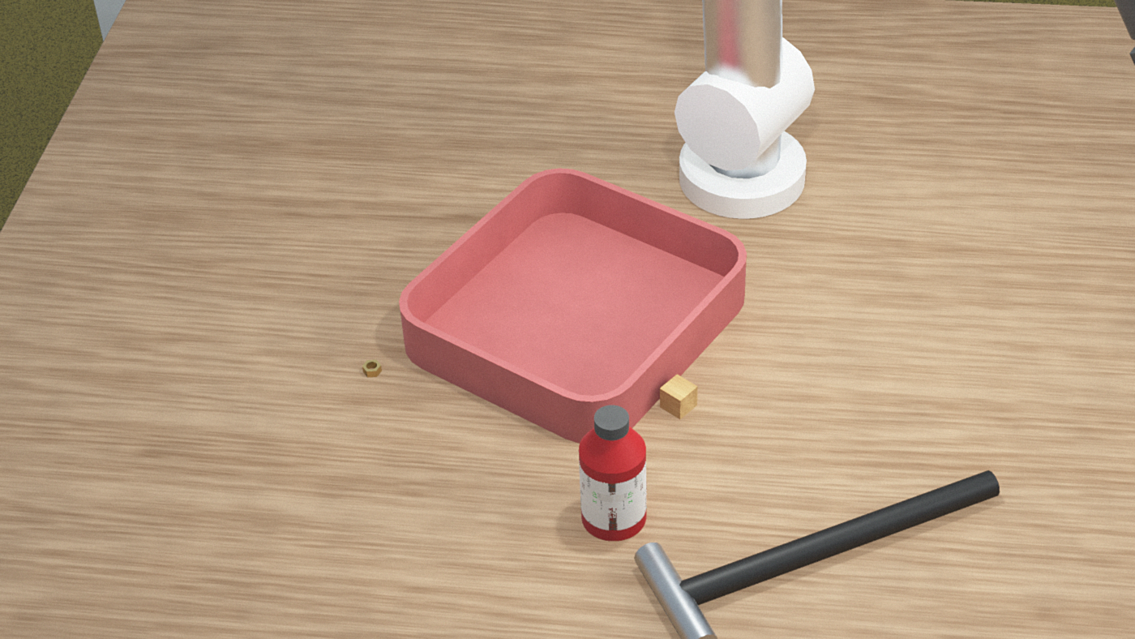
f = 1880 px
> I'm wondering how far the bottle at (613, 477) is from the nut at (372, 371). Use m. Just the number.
0.33
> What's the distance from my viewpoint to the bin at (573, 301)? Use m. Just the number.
1.90
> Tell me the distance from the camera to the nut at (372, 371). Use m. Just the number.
1.83
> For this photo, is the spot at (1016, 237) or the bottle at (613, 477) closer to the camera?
bottle at (613, 477)
